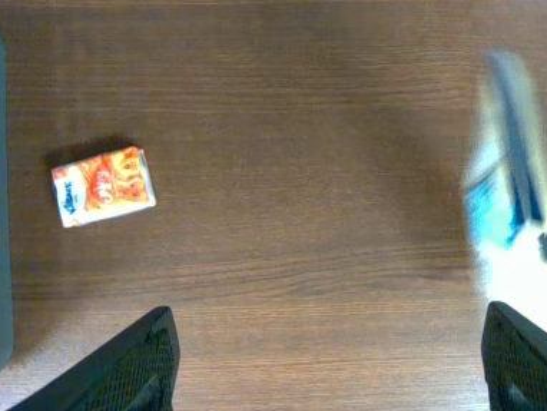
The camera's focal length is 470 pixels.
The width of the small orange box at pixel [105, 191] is 5.3 cm.
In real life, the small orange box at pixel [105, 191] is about 8.0 cm long.
